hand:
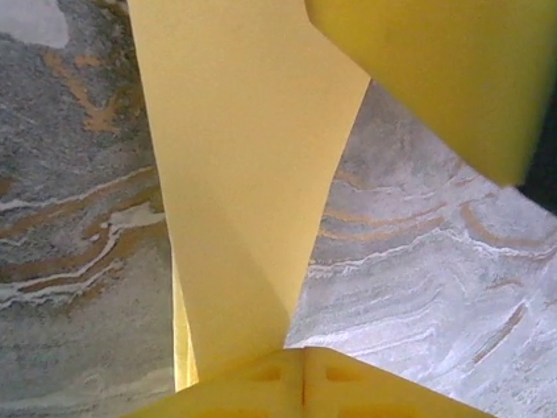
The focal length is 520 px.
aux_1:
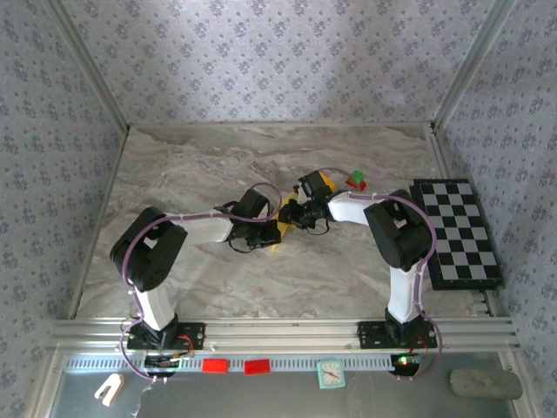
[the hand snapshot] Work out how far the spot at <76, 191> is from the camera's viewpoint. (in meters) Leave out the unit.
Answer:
0.072
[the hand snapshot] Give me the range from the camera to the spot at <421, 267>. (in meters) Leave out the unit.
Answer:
0.119
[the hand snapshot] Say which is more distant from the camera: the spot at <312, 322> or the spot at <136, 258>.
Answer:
spot at <312, 322>
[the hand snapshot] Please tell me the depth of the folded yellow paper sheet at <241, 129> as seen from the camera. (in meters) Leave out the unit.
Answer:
0.082
